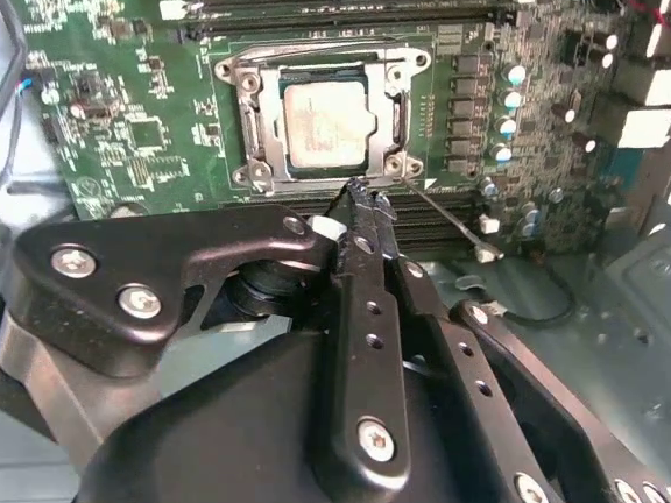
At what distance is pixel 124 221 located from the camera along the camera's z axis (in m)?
0.083

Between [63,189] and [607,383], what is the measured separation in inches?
11.86

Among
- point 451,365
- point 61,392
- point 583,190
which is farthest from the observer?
point 583,190

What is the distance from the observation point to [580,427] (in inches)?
3.51

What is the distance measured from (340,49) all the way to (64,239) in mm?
174

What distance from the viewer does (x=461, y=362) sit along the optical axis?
87 millimetres

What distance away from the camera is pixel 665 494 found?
0.083 m

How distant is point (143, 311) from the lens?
2.67 inches

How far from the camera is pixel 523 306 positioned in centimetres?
25.1

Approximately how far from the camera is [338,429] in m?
0.062

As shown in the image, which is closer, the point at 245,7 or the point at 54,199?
the point at 245,7

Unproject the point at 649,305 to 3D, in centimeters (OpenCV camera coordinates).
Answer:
(13.9, 2.4, 20.6)

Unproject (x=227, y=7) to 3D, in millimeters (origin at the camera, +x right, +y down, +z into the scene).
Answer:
(-48, -108, 200)

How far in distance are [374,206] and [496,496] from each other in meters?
0.099

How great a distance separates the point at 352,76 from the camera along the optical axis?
8.57 inches

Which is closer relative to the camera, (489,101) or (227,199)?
(489,101)

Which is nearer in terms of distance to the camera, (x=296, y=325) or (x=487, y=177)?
(x=296, y=325)

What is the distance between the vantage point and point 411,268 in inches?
5.00

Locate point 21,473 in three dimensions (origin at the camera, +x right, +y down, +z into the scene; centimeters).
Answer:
(-12.7, 9.0, 18.5)

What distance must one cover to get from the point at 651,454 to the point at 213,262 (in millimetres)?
182

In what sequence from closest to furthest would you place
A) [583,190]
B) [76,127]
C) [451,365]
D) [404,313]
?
[451,365] → [404,313] → [76,127] → [583,190]

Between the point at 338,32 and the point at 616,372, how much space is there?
0.657 feet

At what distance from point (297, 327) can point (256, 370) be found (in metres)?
0.038
